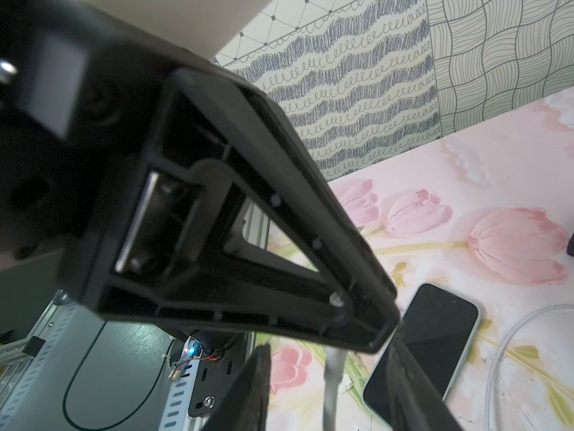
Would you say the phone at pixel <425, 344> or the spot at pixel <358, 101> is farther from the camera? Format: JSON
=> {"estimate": "spot at pixel <358, 101>"}
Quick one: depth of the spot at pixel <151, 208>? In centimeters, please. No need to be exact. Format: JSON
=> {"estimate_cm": 7}
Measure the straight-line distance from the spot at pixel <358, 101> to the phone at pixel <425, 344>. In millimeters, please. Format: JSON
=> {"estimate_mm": 406}
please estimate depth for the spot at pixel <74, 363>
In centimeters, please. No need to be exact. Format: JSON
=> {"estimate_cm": 59}
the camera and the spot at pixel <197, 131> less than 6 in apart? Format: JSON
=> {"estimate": true}
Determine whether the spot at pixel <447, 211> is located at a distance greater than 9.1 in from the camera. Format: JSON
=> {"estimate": true}
